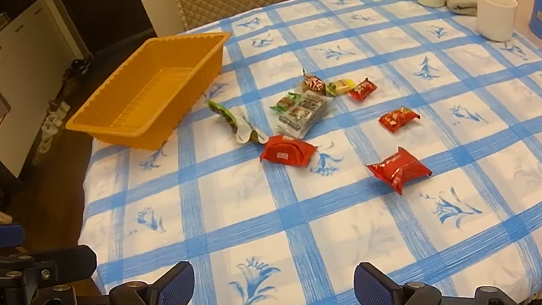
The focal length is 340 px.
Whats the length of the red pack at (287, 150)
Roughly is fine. about 0.06 m
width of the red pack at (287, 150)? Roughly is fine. about 0.03 m
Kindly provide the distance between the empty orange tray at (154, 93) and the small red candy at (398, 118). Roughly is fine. about 0.45 m
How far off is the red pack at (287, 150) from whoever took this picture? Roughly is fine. about 0.40 m
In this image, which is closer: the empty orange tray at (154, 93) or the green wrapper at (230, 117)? the green wrapper
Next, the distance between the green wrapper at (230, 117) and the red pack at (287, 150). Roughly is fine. about 0.11 m
